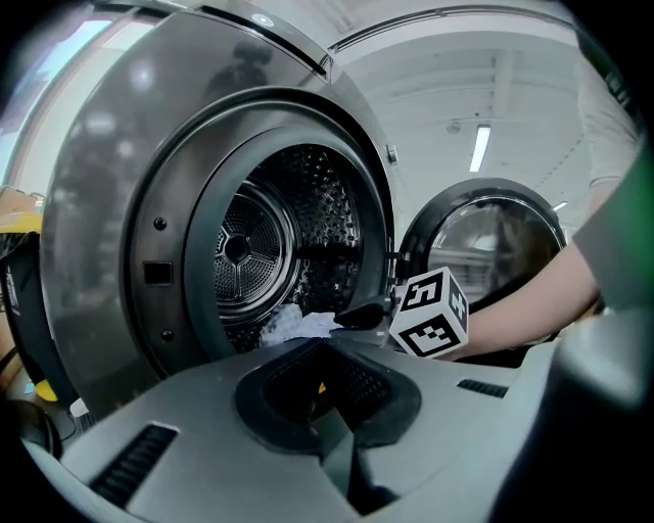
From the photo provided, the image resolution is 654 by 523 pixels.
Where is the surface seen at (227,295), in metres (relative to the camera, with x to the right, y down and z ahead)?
(-0.346, 0.118, 0.488)

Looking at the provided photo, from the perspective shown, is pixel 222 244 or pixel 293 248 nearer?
pixel 222 244

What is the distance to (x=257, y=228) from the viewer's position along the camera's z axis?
1.826ft

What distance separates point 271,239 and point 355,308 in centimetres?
46.8

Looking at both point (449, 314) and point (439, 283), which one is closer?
point (449, 314)

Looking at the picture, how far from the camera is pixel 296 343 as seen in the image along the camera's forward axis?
0.315 feet

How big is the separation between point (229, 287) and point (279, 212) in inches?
13.25

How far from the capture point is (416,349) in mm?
134

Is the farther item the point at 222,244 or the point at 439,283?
the point at 222,244

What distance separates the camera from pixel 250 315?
51.3 centimetres

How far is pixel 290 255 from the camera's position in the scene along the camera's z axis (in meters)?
0.645

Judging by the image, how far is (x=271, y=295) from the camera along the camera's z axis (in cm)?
59.3

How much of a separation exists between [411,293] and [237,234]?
55.1 centimetres

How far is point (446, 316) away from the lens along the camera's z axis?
0.364 ft

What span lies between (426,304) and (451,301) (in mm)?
23

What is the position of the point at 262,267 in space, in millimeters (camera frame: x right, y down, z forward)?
(-250, 19, 586)

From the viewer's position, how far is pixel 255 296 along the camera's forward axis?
1.826 feet
